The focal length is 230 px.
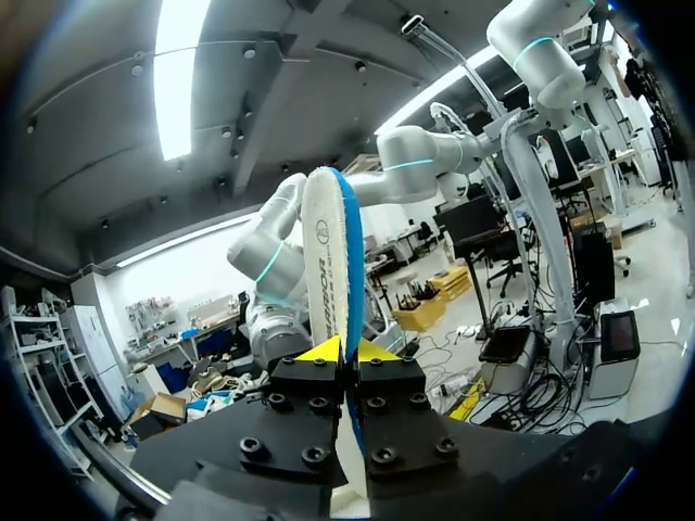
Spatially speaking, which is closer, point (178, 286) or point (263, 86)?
point (263, 86)

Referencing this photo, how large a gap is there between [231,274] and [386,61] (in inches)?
185.81

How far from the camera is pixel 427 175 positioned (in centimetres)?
48.8

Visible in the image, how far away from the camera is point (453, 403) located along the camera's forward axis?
1.00m

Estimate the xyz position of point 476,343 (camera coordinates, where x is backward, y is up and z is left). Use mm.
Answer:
(-1469, -679, -964)

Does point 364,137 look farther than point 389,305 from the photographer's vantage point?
Yes

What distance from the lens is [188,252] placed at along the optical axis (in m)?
3.83

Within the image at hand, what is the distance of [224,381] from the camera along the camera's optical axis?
979 millimetres

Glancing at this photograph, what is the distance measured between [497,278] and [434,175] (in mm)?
2446

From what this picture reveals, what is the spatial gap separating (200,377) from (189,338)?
10.097 ft

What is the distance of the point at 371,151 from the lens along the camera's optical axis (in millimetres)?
4818

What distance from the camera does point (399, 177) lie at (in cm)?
48.5

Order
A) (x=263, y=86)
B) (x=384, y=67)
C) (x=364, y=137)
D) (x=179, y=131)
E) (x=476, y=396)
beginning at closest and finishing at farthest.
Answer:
(x=476, y=396)
(x=179, y=131)
(x=263, y=86)
(x=384, y=67)
(x=364, y=137)

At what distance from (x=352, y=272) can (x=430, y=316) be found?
2.31m

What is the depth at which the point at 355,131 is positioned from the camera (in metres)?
4.39

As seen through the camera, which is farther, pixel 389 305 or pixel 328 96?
pixel 328 96

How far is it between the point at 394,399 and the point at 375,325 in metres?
1.92

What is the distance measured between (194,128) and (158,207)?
2.08 meters

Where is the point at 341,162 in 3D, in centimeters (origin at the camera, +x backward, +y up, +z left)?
(-526.3, 224.2, 20.1)

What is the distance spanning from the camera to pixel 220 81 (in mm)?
1763

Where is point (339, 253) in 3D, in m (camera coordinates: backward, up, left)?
(-0.100, 0.001, 0.005)

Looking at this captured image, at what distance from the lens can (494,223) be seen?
1208 mm

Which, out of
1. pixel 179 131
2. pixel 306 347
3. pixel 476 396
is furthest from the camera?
pixel 179 131
